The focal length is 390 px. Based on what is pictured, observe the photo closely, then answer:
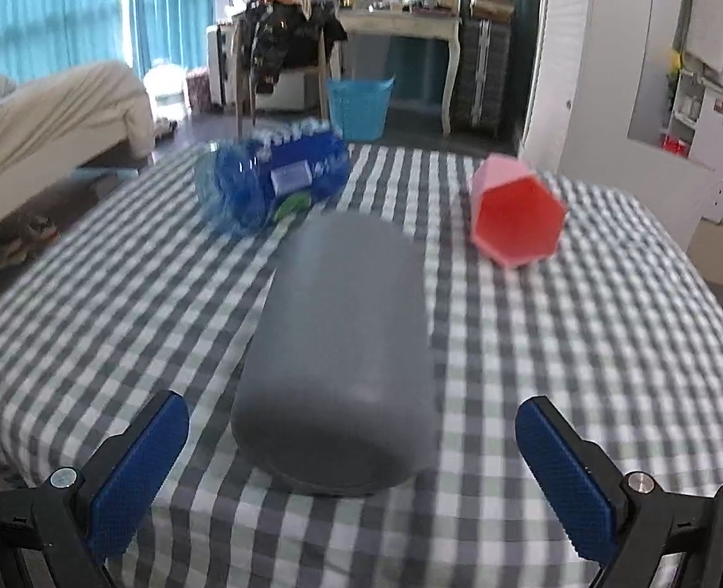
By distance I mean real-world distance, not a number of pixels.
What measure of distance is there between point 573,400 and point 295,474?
141mm

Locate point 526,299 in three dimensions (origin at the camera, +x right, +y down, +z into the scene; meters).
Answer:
(0.106, 0.004, 0.238)

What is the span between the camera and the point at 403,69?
7.489 feet

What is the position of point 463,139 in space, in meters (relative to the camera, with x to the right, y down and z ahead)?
(0.585, -0.874, 2.072)

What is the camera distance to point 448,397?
0.180 meters

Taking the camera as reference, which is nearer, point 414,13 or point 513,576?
point 513,576

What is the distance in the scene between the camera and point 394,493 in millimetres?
142

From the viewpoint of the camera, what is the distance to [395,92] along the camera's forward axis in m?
2.410

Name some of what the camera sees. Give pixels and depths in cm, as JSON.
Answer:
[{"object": "checked tablecloth", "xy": [578, 364], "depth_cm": 19.5}, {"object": "grey cup", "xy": [342, 358], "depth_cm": 11.2}, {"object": "pink hexagonal cup", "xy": [514, 214], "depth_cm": 24.4}, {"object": "blue plastic bottle", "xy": [272, 182], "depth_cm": 25.5}]

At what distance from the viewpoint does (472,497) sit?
5.52 inches

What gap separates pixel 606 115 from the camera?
908 mm

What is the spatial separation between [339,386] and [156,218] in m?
0.269

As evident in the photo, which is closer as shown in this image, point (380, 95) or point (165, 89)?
point (380, 95)

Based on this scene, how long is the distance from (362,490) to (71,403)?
0.501ft

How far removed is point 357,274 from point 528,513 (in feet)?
0.392

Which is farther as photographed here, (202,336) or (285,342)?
(202,336)

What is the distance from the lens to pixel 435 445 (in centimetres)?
16.0

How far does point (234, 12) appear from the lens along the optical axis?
224.6 centimetres
